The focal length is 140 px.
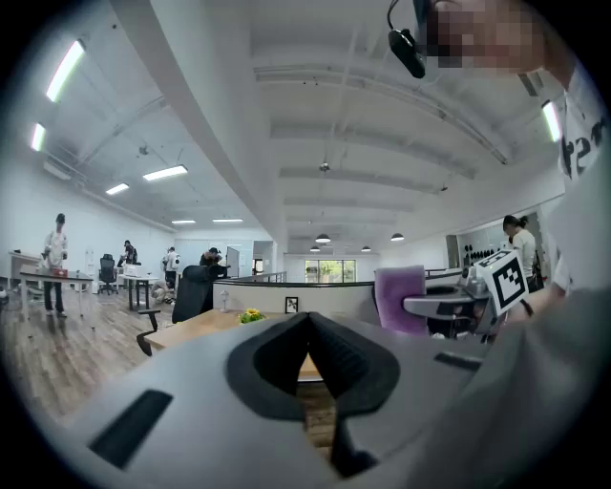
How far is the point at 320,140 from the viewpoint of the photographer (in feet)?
8.247

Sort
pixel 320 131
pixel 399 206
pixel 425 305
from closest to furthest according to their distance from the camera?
pixel 425 305
pixel 320 131
pixel 399 206

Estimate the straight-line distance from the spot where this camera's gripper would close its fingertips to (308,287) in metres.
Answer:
1.199

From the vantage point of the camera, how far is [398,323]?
7.53 inches

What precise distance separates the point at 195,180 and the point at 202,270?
3478 millimetres

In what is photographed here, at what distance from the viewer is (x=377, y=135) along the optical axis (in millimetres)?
2244

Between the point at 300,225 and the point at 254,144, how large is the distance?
14.615 feet

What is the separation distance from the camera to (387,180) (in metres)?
3.617

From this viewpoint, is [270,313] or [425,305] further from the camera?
[270,313]

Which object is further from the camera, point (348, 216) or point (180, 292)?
point (348, 216)

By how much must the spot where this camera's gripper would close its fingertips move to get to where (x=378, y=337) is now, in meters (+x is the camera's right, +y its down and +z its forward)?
(0.031, -0.003, -0.047)

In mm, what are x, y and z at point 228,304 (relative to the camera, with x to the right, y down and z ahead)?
(-710, 571, 1176)

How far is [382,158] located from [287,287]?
3459 millimetres

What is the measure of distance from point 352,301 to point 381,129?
2.985 m

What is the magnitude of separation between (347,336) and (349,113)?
116.30 inches

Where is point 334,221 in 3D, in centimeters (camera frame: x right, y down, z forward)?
(119.6, -88.5, 579.9)

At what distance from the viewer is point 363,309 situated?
1.226m

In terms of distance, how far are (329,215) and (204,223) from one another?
5220 millimetres

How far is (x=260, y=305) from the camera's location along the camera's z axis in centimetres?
119.6

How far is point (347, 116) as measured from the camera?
6.391 feet

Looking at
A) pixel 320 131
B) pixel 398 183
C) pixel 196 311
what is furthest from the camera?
pixel 398 183

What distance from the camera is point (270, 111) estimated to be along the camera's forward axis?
184.3cm

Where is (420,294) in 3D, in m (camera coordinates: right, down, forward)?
(0.184, 0.083, 0.186)

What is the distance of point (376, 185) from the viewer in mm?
3808

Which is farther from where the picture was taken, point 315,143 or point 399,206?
point 399,206

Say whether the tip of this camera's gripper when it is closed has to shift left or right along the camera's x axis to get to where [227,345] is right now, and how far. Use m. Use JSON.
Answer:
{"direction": "left", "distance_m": 0.044}

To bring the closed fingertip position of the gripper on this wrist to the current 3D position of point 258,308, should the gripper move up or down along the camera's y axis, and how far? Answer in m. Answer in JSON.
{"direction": "down", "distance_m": 0.544}
